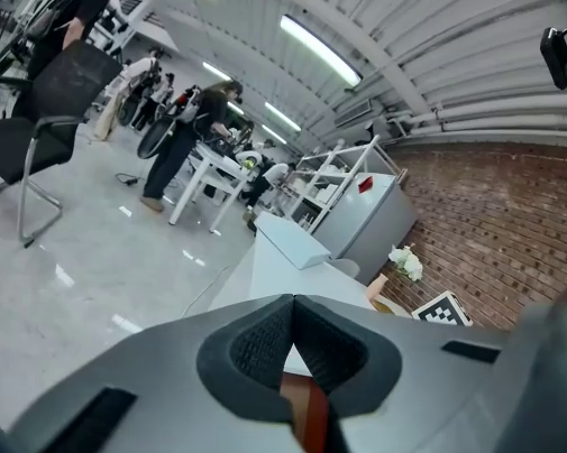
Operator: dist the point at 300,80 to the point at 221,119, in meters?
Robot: 2.500 meters or so.
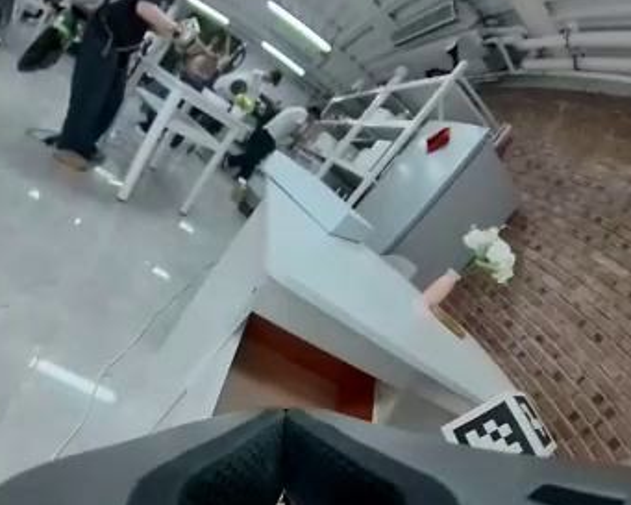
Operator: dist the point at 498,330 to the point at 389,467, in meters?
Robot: 1.600 meters or so.
